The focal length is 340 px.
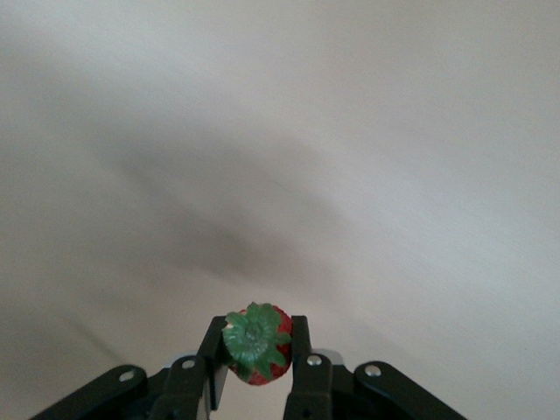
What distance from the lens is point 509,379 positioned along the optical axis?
22.8cm

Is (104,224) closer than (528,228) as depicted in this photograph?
No

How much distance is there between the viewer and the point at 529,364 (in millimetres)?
226

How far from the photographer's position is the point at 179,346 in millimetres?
245

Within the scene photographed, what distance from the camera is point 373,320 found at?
9.15 inches

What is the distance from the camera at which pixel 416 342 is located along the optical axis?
231mm

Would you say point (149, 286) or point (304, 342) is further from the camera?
point (149, 286)

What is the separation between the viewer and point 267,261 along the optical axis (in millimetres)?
235

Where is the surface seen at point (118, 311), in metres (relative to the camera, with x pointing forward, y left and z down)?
(0.247, 0.120, 0.073)

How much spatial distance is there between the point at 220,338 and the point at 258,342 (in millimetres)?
16

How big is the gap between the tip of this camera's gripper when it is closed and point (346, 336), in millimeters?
94

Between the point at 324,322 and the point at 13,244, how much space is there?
23.5cm

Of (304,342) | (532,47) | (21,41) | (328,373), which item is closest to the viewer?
(328,373)

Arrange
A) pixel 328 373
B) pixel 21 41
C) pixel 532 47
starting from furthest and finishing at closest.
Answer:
pixel 21 41, pixel 532 47, pixel 328 373

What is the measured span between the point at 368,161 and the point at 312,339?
12.9cm

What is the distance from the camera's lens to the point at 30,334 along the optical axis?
254 millimetres

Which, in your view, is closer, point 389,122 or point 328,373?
point 328,373

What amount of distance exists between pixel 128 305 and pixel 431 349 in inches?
8.56

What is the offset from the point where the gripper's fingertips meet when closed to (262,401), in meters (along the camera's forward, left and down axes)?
(0.080, 0.003, 0.078)

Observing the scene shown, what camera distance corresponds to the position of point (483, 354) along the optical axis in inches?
8.98

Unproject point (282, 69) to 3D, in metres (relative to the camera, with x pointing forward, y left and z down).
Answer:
(0.222, 0.000, -0.093)

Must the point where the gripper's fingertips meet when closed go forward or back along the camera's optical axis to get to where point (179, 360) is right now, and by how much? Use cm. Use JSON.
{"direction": "back", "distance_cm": 4.5}

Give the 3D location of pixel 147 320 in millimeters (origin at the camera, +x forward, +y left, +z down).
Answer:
(246, 98, 80)

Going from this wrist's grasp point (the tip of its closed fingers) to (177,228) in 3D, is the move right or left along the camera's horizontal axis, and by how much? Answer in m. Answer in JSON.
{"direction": "left", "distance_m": 0.063}

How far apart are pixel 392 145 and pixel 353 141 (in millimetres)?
25

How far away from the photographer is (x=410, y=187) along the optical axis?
0.22 metres

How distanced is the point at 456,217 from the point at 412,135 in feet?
0.20
